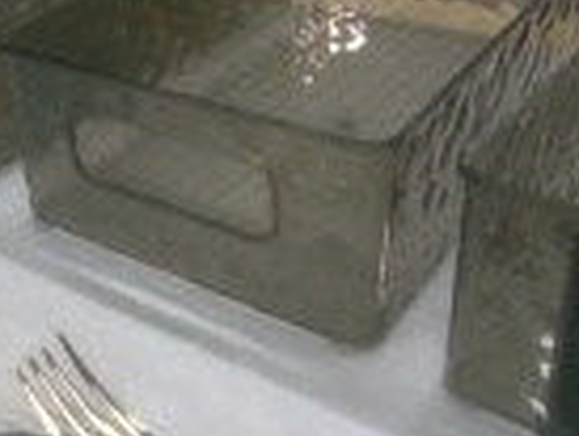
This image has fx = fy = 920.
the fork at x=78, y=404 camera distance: 278 mm.
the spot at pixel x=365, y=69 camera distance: 471 mm.
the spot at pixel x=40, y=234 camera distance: 352 mm.
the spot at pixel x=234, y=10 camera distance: 454 mm.
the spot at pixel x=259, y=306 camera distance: 313 mm.
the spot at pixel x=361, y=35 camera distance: 503 mm.
